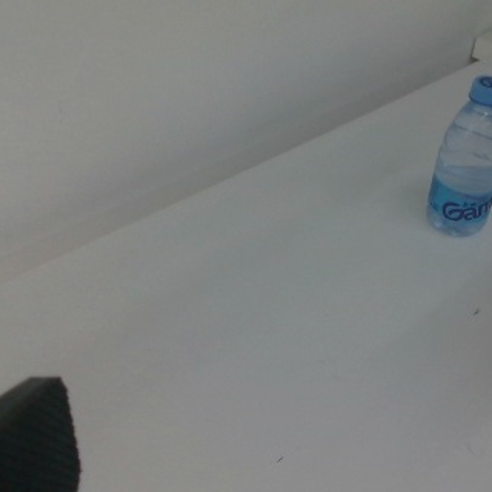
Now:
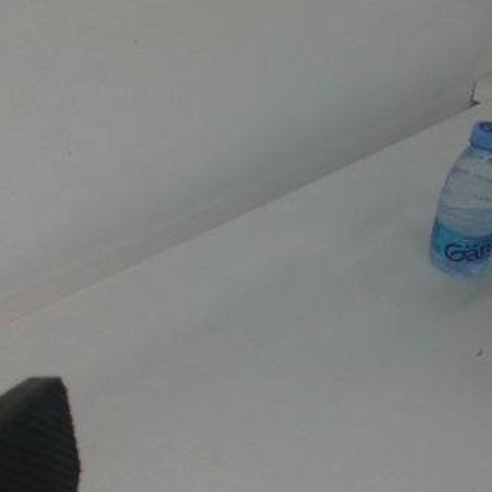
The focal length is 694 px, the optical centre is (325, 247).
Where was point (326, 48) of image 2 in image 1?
[323, 2]
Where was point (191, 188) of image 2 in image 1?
[186, 147]
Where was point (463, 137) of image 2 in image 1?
[462, 93]
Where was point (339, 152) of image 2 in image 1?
[336, 111]
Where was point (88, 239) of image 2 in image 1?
[83, 198]
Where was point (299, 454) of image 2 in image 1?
[296, 411]
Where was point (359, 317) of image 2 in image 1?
[356, 276]
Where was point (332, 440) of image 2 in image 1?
[330, 397]
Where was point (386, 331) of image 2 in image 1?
[383, 290]
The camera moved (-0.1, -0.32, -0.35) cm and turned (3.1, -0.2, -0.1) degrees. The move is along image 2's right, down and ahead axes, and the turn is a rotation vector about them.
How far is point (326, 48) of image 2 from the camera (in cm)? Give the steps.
Match in image 1: (323, 2)
Lens distortion: small
Without the rotation = (323, 2) rotated by (-3.1, 0.2, 0.1) degrees = (326, 43)
Parallax in y = 43 - 48 = -5 px, too small to triangulate
Estimated depth ≈ 81.5 cm
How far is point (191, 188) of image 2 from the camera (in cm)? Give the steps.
Match in image 1: (186, 147)
Lens distortion: small
Without the rotation = (186, 147) rotated by (-3.1, 0.2, 0.1) degrees = (190, 185)
Parallax in y = 185 - 188 = -3 px, too small to triangulate
Estimated depth ≈ 77.4 cm
